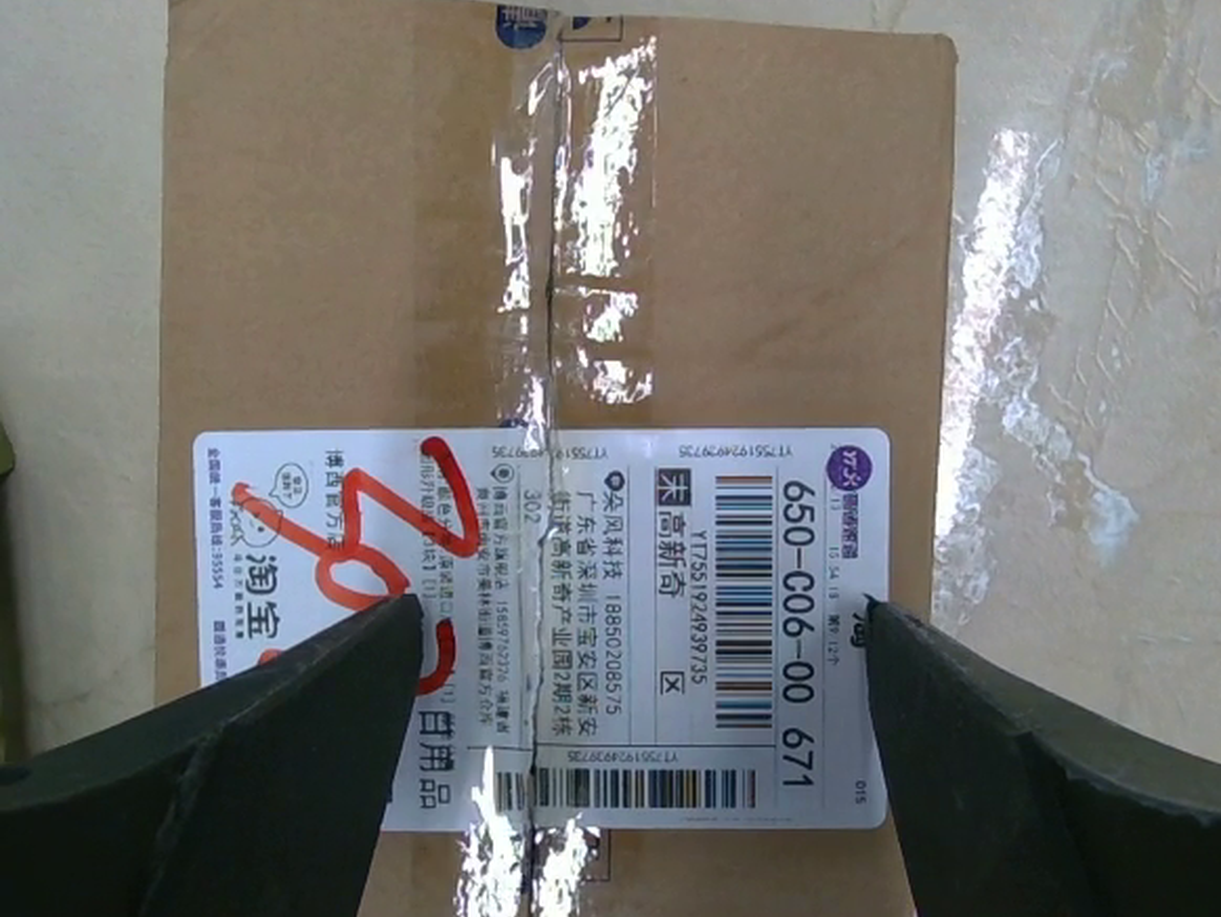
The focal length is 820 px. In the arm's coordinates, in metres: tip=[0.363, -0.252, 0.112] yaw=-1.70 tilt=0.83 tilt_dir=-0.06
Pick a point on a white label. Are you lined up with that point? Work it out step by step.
White label: pixel (645, 664)
Spot straight below the gripper: (642, 614)
Offset right in the image: about 0.000 m
Offset up in the image: about -0.009 m
Image right, in the arm's axes = (cos(yaw), sin(yaw)) = (cos(-1.70), sin(-1.70)) = (-0.129, -0.992)
Image up, in the arm's axes = (-sin(yaw), cos(yaw)) = (0.992, -0.129)
Move = offset right * image right + offset up * image up = 0.000 * (-0.129, -0.992) + (-0.009) * (0.992, -0.129) = (-0.009, 0.001) m
Target = tip + move = (0.363, -0.252) + (-0.009, 0.001) = (0.354, -0.251) m
Length of the move = sqrt((-0.009)^2 + 0.001^2) = 0.009 m
Lined up (within 0.02 m)? 0.009 < 0.02, so yes
